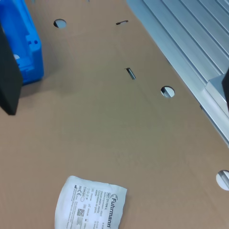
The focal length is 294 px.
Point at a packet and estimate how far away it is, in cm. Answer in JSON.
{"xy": [92, 204], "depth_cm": 37.6}
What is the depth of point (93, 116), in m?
0.477
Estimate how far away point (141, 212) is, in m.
0.406
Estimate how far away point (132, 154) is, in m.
0.449
